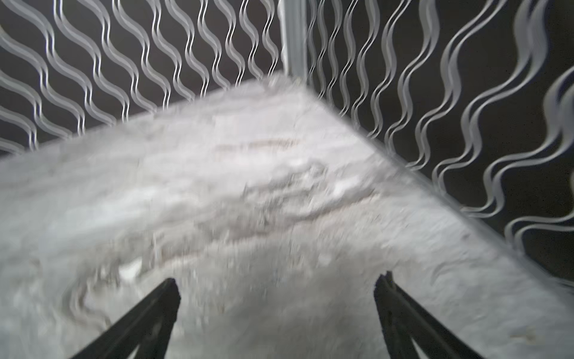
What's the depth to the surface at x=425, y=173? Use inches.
From the lens, the surface at x=425, y=173 is about 10.1 in away.
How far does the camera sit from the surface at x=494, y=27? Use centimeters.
The camera sees the surface at x=494, y=27 at a depth of 15.6 cm.
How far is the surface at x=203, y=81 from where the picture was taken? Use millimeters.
The surface at x=203, y=81 sits 434 mm from the camera.
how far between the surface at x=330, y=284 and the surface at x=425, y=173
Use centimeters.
The 3D distance between the surface at x=330, y=284 and the surface at x=425, y=173 comes to 19.5 cm.
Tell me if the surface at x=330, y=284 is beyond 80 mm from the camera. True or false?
true
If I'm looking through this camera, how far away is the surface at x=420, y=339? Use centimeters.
The surface at x=420, y=339 sits 6.6 cm from the camera.
